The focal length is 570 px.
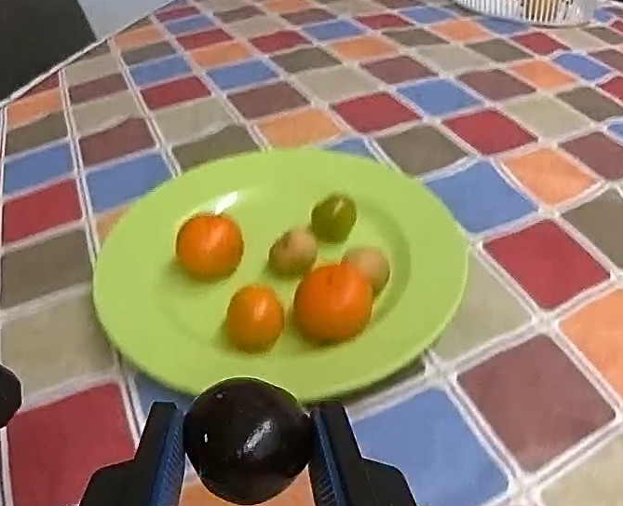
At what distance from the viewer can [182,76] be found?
1.987 feet

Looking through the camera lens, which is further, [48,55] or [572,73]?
[48,55]

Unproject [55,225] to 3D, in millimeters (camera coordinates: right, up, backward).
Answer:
(-190, 21, -399)

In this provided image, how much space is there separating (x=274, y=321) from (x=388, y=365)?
0.204 ft

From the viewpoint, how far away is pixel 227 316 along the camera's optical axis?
294 millimetres

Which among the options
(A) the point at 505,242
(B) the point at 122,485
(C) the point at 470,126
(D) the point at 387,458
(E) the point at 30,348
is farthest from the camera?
(C) the point at 470,126

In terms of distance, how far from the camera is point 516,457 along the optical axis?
247mm

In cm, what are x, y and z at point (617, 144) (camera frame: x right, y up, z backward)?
(27.9, 9.7, -46.2)

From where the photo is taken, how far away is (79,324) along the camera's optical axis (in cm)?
32.0

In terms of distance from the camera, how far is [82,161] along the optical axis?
0.470 m

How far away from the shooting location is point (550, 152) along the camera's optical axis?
45.1cm

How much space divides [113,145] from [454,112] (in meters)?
0.313

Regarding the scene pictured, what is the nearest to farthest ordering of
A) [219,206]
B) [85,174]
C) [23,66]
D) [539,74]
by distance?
[219,206] → [85,174] → [539,74] → [23,66]

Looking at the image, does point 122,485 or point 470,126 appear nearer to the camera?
point 122,485

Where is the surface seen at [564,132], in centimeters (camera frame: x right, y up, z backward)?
(23.1, 10.8, -47.7)

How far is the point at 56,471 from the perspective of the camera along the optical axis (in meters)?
0.243

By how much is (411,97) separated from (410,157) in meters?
0.115

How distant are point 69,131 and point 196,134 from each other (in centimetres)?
14.0

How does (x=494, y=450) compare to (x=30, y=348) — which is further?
(x=30, y=348)

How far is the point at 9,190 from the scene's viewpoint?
44.4 cm

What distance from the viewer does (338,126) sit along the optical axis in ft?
1.613

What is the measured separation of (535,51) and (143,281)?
0.554 meters

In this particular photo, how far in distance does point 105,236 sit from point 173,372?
0.157 m
